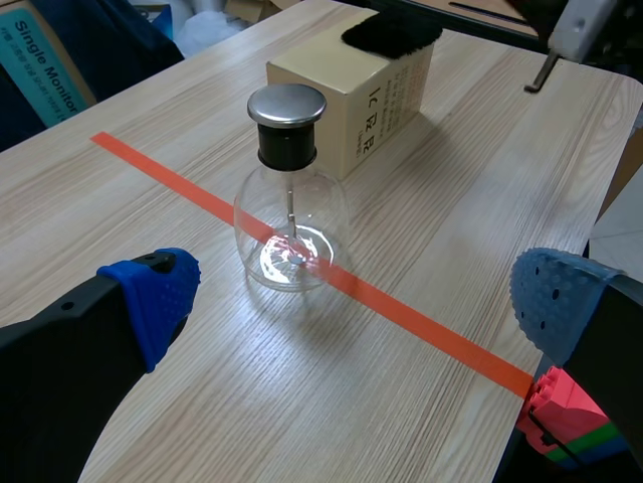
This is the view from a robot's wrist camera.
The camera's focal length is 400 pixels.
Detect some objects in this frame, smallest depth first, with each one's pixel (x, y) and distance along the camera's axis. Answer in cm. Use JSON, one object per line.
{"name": "red plastic block", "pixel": [556, 399], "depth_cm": 25.8}
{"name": "clear glass bottle", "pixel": [291, 216], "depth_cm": 28.3}
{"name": "orange tape strip", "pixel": [479, 359], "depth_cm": 29.8}
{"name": "beige cardboard box", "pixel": [370, 97], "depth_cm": 38.3}
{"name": "black fuzzy brush", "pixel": [390, 33], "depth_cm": 39.9}
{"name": "monitor cardboard box", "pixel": [33, 56], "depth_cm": 49.4}
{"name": "white plastic bag", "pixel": [205, 29], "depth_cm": 188.1}

